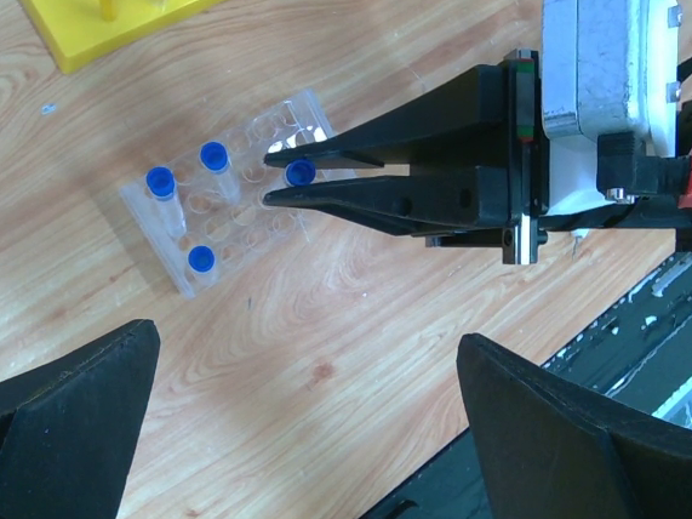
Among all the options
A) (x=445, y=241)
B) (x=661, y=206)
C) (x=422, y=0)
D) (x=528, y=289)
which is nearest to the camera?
(x=661, y=206)

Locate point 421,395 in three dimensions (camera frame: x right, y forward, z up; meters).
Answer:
(0.058, 0.413, -0.107)

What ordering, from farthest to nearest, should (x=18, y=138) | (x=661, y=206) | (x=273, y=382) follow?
(x=273, y=382), (x=18, y=138), (x=661, y=206)

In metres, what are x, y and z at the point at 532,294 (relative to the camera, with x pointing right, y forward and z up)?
(0.156, 0.451, -0.029)

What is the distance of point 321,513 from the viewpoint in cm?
38.3

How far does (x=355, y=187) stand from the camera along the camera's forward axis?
0.236 m

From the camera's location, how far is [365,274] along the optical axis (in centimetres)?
38.7

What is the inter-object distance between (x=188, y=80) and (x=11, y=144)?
112 millimetres

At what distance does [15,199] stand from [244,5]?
0.622 ft

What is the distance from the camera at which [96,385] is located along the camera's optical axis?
4.10 inches

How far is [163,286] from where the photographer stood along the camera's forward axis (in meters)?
0.330

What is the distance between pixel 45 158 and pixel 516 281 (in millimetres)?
360

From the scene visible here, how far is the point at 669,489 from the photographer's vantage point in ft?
0.208

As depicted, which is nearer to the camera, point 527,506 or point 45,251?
point 527,506

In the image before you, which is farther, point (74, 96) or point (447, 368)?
point (447, 368)

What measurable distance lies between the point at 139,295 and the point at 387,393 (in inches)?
7.72

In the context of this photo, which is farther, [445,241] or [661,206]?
[445,241]

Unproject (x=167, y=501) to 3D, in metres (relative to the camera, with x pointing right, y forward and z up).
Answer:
(-0.120, 0.337, -0.162)

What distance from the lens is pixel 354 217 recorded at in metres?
0.267

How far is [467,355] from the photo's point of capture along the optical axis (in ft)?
0.468

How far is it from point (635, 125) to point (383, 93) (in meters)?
0.258

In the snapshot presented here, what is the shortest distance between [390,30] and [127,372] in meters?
0.337

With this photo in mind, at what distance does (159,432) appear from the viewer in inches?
13.12
